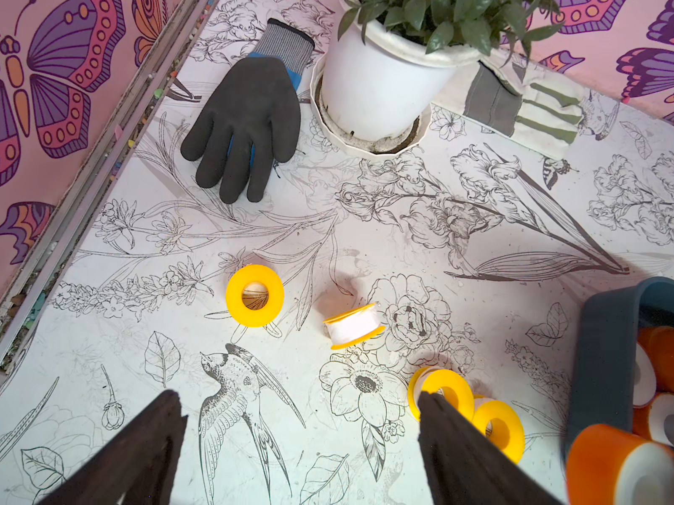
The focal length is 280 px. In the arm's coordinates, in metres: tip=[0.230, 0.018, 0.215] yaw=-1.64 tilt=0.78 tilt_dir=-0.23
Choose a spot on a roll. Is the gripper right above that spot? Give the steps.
Roll: pixel (620, 469)
Going straight down, the gripper lands at: (270, 362)
Gap right in the picture ≈ 0.204 m
Gap up in the picture ≈ -0.049 m
Picture right, in the arm's axes = (cos(yaw), sin(yaw)) = (cos(-1.64), sin(-1.64)) = (-0.069, -0.998)
Picture up, in the arm's axes = (-sin(yaw), cos(yaw)) = (0.998, -0.069)
Move = gap right · picture right + gap up · picture up = 0.204 · (-0.069, -0.998) + (-0.049) · (0.998, -0.069) = (-0.063, -0.200) m
Target = tip + move = (0.230, 0.018) + (-0.063, -0.200) = (0.167, -0.182) m
Distance to move = √((-0.063)² + (-0.200)²) = 0.210 m
Lined up (within 0.02 m)? 0.210 ≥ 0.02, so no
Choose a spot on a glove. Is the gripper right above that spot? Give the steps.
Glove: pixel (244, 132)
Going straight down, the gripper lands at: (270, 362)
Gap right in the picture ≈ -0.039 m
Gap up in the picture ≈ 0.235 m
Picture right, in the arm's axes = (cos(yaw), sin(yaw)) = (cos(-1.64), sin(-1.64)) = (-0.069, -0.998)
Picture up, in the arm's axes = (-sin(yaw), cos(yaw)) = (0.998, -0.069)
Move = gap right · picture right + gap up · picture up = -0.039 · (-0.069, -0.998) + 0.235 · (0.998, -0.069) = (0.237, 0.023) m
Target = tip + move = (0.230, 0.018) + (0.237, 0.023) = (0.467, 0.041) m
Distance to move = √(0.237² + 0.023²) = 0.238 m
Lined up (within 0.02 m)? 0.238 ≥ 0.02, so no
